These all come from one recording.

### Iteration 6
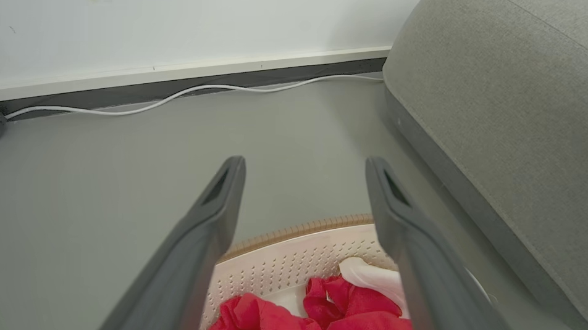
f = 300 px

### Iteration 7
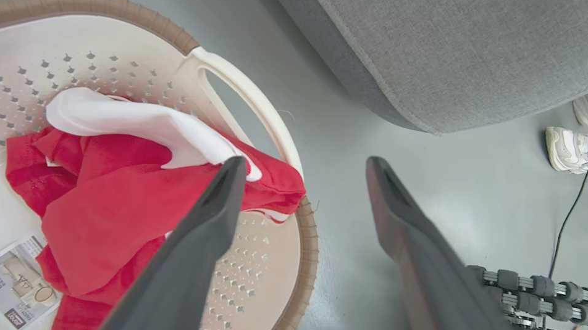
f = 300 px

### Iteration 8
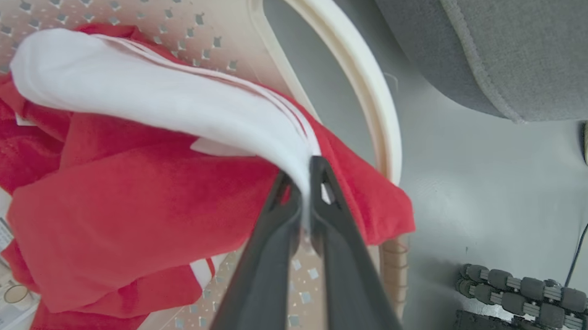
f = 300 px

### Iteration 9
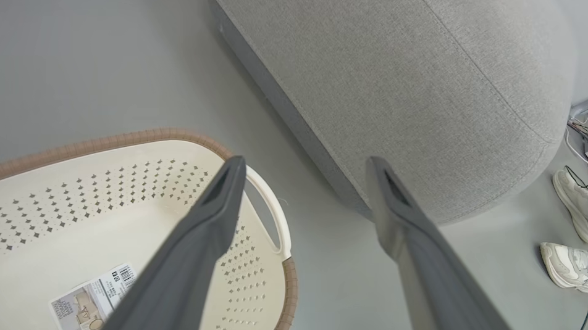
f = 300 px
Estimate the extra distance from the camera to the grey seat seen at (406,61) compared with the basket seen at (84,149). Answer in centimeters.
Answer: 8.4
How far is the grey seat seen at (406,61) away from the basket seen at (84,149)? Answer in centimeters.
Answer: 31.5
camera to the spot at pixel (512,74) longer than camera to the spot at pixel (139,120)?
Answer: No
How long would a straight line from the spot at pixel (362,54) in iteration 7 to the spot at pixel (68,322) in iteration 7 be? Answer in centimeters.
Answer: 38.4
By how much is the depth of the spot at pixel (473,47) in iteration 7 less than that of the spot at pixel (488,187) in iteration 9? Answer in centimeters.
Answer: 7.3
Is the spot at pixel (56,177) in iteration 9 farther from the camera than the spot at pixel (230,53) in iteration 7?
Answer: No
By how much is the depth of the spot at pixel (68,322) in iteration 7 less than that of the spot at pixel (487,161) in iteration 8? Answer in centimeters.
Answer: 23.1
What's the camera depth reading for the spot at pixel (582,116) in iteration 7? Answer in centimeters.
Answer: 89.8
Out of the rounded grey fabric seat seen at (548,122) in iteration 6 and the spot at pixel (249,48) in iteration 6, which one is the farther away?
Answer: spot at pixel (249,48) in iteration 6
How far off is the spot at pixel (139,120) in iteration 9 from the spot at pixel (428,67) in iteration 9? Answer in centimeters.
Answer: 37.9
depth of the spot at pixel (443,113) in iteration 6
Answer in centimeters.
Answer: 46.0
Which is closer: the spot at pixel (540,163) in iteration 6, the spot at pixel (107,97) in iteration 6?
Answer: spot at pixel (540,163) in iteration 6
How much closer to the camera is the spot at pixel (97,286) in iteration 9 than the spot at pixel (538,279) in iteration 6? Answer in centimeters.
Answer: 7.5
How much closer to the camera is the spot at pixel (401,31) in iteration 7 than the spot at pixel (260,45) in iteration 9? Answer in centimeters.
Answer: 14.3
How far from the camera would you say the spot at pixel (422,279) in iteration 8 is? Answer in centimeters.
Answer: 38.2
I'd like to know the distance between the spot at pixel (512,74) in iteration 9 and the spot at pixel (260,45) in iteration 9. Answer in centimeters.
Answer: 31.5
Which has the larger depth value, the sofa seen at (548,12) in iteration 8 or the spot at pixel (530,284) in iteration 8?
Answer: spot at pixel (530,284) in iteration 8
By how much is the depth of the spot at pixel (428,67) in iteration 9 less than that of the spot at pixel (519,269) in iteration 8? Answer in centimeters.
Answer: 24.1
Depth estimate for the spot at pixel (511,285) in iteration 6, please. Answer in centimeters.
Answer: 46.9
